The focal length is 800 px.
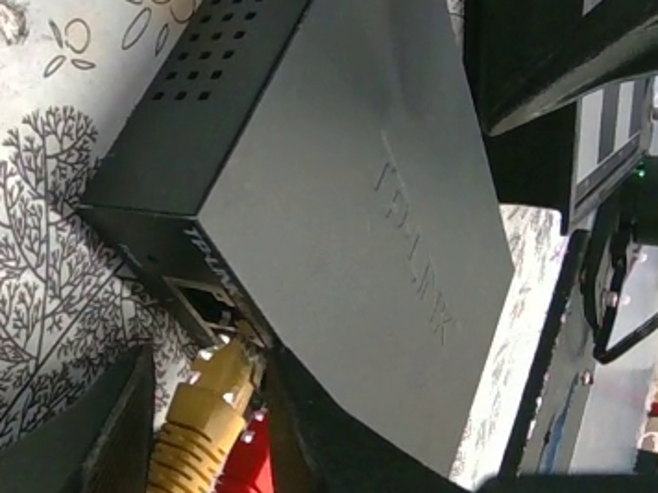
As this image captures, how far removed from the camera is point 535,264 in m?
0.421

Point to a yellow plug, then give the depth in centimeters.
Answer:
[194,440], 13.7 centimeters

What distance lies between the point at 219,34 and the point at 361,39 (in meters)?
0.031

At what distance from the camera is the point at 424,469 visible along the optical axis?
0.089 m

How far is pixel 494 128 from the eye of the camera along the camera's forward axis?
18.2cm

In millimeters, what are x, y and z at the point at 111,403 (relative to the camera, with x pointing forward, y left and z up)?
(108, 31, -22)

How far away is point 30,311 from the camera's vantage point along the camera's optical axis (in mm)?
123

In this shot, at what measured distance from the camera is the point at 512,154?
293 mm

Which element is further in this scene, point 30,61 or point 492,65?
point 492,65

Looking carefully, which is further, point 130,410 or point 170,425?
point 170,425

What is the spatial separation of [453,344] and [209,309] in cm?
10.5

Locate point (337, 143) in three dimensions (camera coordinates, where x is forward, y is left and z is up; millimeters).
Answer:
(157, -1, 20)

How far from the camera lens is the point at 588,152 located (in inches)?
12.14

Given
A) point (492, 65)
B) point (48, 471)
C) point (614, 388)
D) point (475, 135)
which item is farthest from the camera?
point (614, 388)

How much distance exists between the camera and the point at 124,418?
107 mm

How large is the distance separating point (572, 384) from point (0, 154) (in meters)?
0.478

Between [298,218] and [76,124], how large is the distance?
0.141 ft

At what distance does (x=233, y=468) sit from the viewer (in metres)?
0.159
